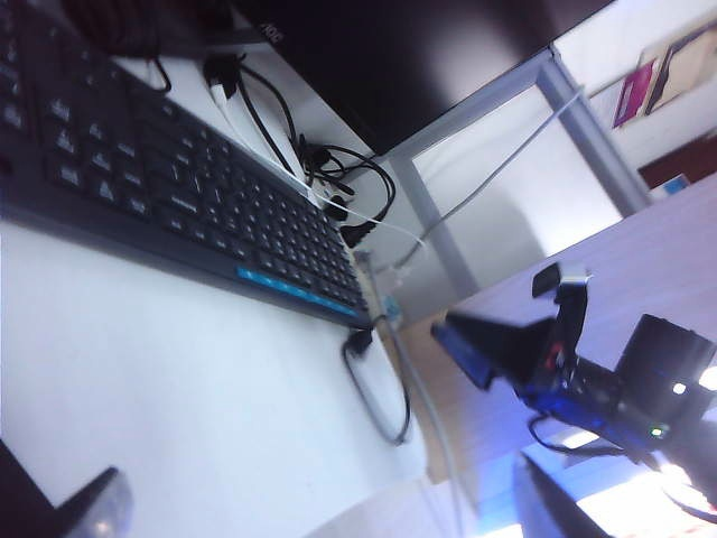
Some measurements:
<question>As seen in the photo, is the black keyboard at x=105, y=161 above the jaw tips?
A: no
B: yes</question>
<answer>B</answer>
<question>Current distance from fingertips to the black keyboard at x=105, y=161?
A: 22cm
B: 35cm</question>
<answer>A</answer>
